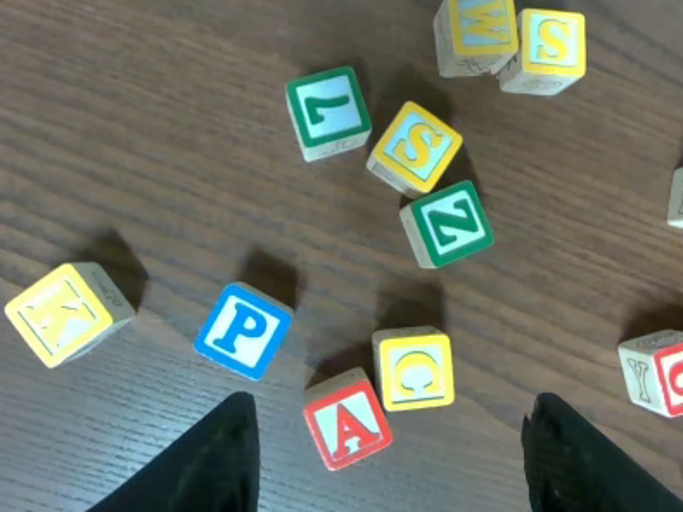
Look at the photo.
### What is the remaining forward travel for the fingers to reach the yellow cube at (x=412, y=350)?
11.7 centimeters in the pointing direction.

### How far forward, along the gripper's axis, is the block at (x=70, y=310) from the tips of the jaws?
10.9 centimeters more.

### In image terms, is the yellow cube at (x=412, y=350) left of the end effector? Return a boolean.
False

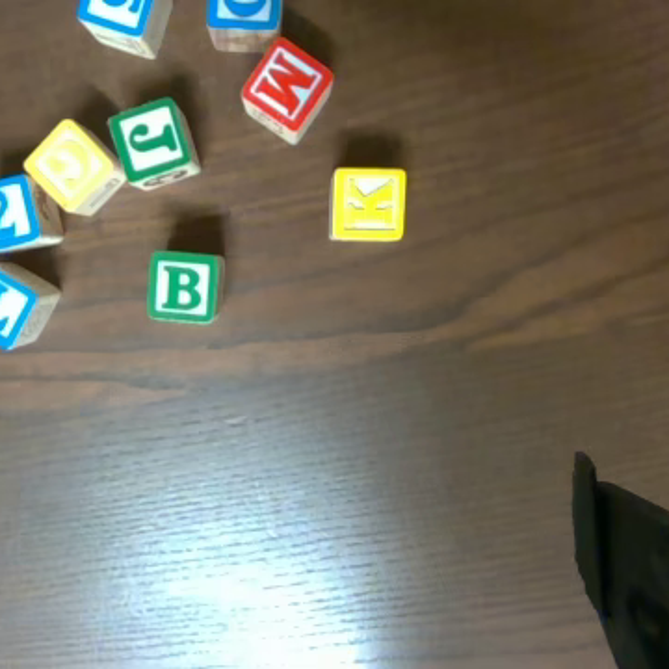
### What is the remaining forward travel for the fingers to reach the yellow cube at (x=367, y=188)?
19.0 centimeters in the pointing direction.

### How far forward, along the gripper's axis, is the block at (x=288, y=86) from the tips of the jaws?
20.4 centimeters more.

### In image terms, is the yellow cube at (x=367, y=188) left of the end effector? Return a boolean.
False

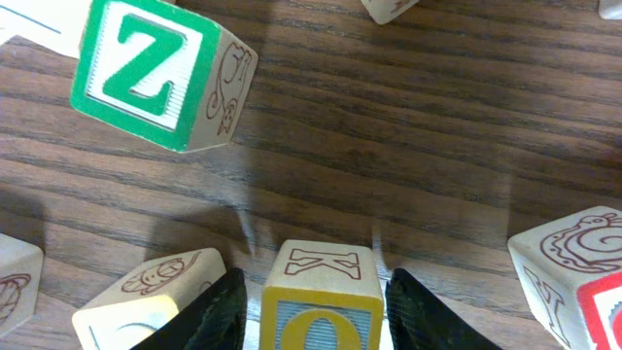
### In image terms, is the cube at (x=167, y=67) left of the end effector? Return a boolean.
True

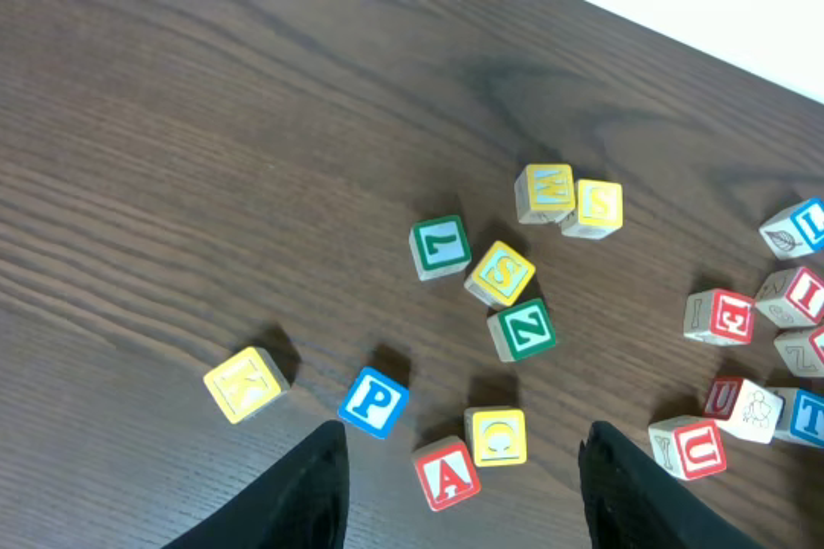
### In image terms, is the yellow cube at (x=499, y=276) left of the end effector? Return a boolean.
False

